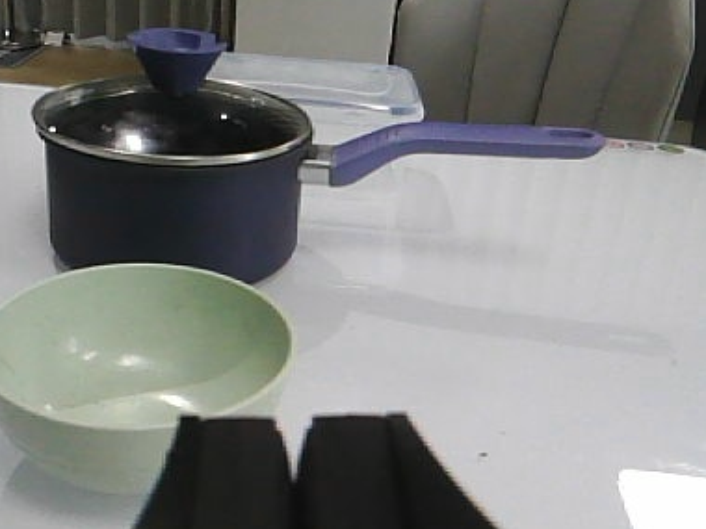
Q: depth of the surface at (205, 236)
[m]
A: It's about 0.526 meters away.
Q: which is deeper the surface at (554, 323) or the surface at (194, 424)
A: That would be the surface at (554, 323).
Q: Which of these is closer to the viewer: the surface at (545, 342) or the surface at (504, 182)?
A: The surface at (545, 342) is the nearer one.
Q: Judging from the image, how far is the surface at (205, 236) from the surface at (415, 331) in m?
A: Close to 0.134 meters.
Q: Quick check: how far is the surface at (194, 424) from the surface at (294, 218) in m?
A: 0.487 meters
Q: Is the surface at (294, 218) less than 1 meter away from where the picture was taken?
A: Yes.
